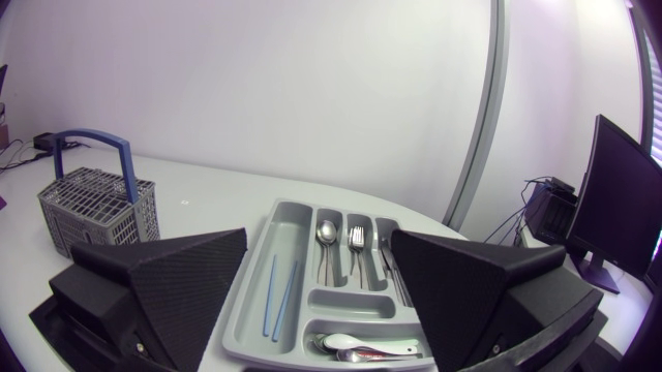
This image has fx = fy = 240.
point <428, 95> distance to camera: 0.761 metres
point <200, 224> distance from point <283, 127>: 0.427 metres
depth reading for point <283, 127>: 0.756 metres
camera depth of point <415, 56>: 0.709 metres
